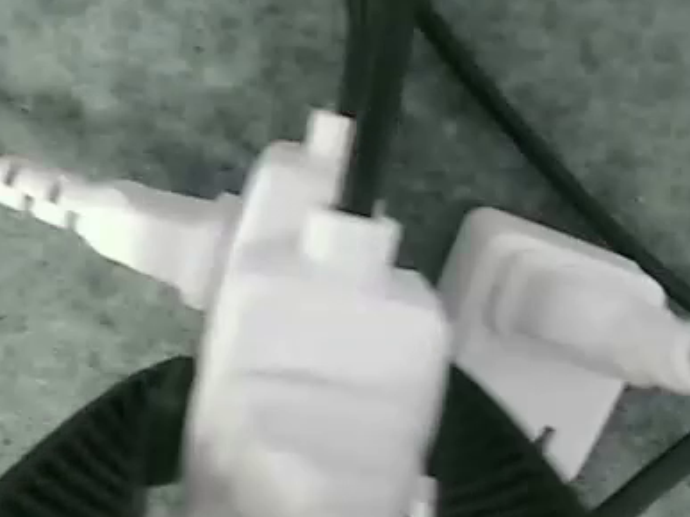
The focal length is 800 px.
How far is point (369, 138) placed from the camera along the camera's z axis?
0.327ft

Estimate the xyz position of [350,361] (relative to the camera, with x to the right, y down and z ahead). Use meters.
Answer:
(0.001, 0.013, 0.103)

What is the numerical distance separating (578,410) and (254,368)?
0.189 ft

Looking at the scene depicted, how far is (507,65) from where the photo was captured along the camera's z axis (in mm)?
138

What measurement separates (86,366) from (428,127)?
7.7cm

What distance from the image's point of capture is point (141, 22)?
0.436 feet

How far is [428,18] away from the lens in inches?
5.26

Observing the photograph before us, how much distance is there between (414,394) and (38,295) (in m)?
0.077

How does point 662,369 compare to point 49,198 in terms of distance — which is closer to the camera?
point 662,369

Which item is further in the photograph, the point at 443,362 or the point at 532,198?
the point at 532,198

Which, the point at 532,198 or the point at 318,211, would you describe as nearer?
the point at 318,211

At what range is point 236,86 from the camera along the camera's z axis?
0.448 feet

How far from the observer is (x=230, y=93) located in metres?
0.137

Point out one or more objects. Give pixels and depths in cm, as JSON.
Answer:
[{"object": "white plug", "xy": [316, 296], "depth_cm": 10.1}, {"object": "white outlet socket", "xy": [560, 393], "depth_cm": 13.1}]

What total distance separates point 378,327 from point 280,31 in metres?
0.059

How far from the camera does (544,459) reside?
102mm

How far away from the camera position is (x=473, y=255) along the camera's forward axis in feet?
0.428

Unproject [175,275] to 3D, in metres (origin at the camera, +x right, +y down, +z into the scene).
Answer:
(-0.026, 0.003, 0.121)
